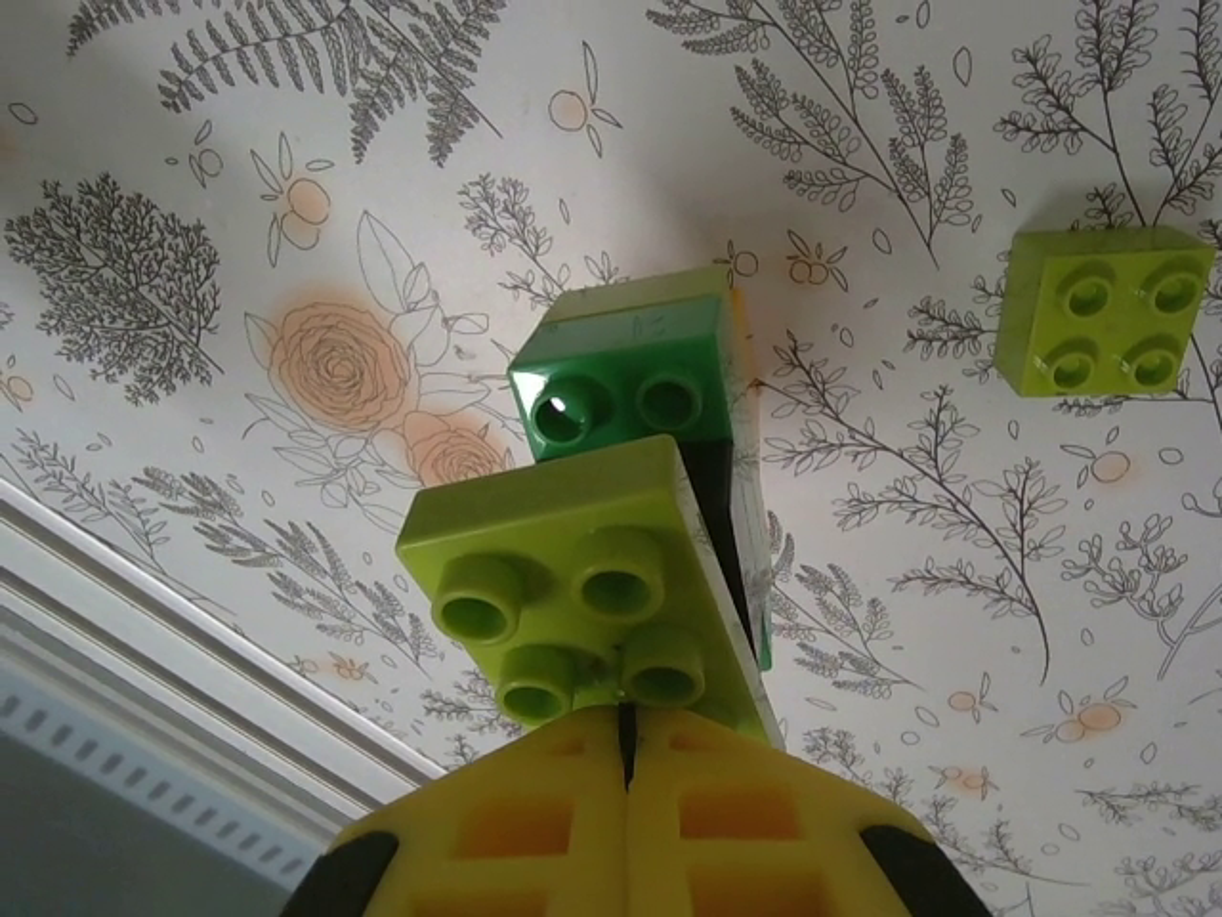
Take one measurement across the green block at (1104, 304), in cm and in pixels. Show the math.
Actual span: about 3.4 cm
Edges: (1104, 232), (1104, 394)
Span in the image = 394 - 232 = 162 px
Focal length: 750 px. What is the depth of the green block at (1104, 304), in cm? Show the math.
Distance from the camera = focal length * actual span / span in the image = 750 * 3.4 / 162 = 15.7 cm
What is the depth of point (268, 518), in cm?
23.0
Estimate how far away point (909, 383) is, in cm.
18.5
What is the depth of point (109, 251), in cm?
19.1
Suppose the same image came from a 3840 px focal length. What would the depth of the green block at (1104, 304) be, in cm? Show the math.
Distance from the camera = focal length * actual span / span in the image = 3840 * 3.4 / 162 = 80.6 cm
